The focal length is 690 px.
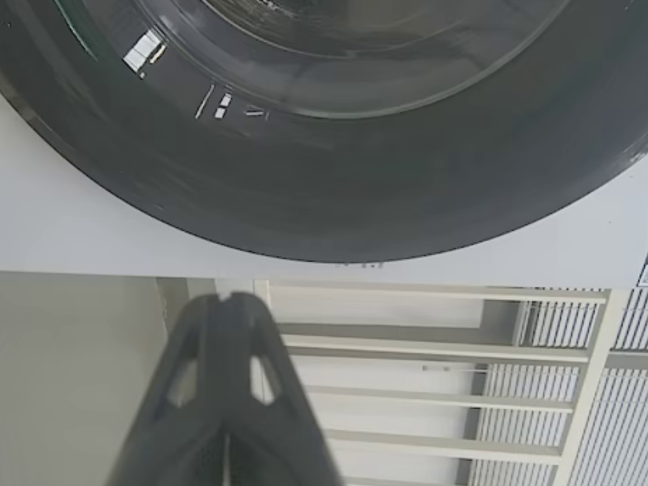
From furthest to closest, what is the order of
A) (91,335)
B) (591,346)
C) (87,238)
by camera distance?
(591,346), (91,335), (87,238)

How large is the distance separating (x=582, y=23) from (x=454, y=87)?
7.3 centimetres

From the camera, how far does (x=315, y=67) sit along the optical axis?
1.382ft

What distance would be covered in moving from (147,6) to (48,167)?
13.8 cm

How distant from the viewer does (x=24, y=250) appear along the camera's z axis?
0.504 metres

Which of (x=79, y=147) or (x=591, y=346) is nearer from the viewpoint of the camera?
(x=79, y=147)

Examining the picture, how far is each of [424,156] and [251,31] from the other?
0.131 meters

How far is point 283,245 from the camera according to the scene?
437 millimetres

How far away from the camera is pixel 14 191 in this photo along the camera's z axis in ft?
1.545

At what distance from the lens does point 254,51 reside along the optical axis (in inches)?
16.53

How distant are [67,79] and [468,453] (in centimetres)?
169.9

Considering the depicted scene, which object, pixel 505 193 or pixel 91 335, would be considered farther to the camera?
pixel 91 335

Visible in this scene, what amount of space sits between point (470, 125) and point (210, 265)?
21.2cm

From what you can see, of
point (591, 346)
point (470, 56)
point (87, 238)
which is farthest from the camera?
point (591, 346)

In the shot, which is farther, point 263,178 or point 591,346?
point 591,346

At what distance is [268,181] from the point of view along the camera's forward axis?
41.8cm

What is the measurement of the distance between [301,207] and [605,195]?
191 millimetres

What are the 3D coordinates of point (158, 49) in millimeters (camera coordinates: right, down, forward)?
(-99, -115, 400)

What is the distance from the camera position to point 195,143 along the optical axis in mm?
408

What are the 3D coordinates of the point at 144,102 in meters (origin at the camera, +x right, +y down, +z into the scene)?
(-0.105, -0.081, 0.394)

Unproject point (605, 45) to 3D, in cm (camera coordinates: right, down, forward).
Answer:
(14.7, -10.3, 37.0)

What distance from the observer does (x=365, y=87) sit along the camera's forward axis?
1.363 ft

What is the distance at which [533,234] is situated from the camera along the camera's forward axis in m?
0.469
